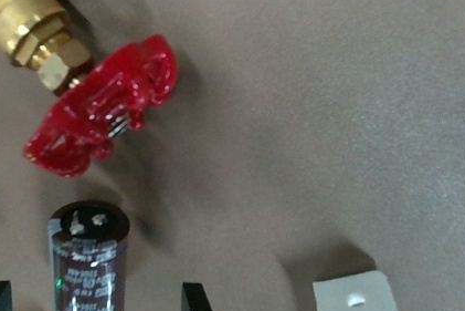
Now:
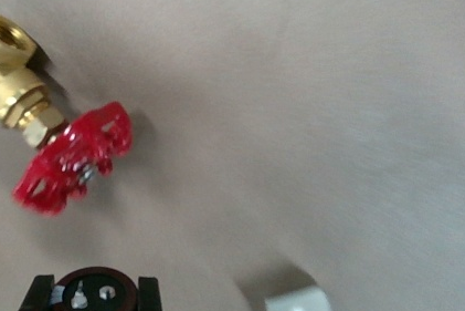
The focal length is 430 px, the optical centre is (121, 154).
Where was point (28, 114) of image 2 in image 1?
[44, 48]
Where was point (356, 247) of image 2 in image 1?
[432, 227]
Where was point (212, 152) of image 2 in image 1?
[269, 106]
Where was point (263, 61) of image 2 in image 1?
out of view
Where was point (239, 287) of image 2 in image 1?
[282, 265]
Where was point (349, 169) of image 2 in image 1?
[441, 134]
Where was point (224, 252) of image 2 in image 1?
[270, 226]
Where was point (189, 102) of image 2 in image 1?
[246, 41]
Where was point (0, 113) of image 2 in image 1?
[8, 46]
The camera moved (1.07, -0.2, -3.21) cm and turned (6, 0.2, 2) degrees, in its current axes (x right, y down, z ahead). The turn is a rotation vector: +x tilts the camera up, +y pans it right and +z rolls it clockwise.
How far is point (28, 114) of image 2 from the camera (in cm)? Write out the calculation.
Same point in image 1: (44, 48)
Lens distortion: small
Without the rotation = (44, 48) rotated by (-6, -0.2, -2) degrees = (41, 97)
Disparity in y = 97 - 114 = -17 px
Pixels from centre = 97 - 154 = -57 px
Depth = (focal length × move down - pixels from centre × move ahead) / disparity = (430 × (-0.2) - (-57) × (-3.21)) / (-17) = (-86 - 182.97) / (-17) = -268.97 / (-17) = 15.8 cm
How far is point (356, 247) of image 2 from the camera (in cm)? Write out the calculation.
Same point in image 1: (432, 227)
Lens distortion: small
Without the rotation = (432, 227) rotated by (-6, -0.2, -2) degrees = (440, 263)
Disparity in x = 440 - 356 = 84 px
Pixels from centre = 440 - 121 = 319 px
Depth = (focal length × move right - pixels from centre × move ahead) / disparity = (430 × 1.07 - 319 × (-3.21)) / 84 = (460.1 - (-1023.99)) / 84 = 1484.09 / 84 = 17.7 cm
